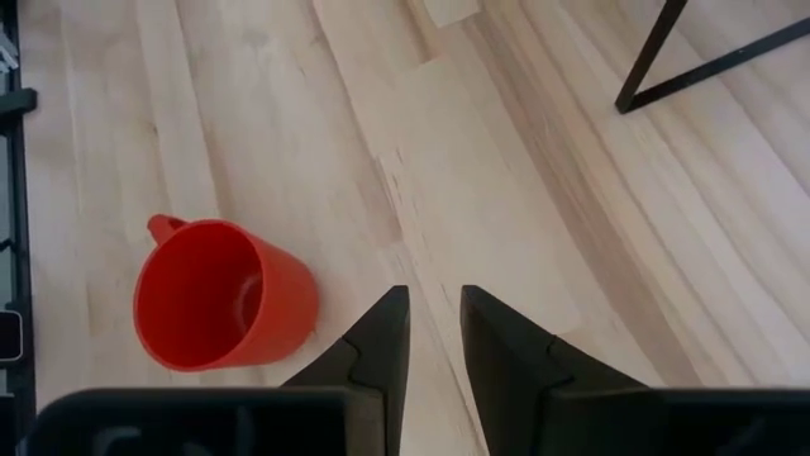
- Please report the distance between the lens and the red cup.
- 30.1 cm
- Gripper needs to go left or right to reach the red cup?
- left
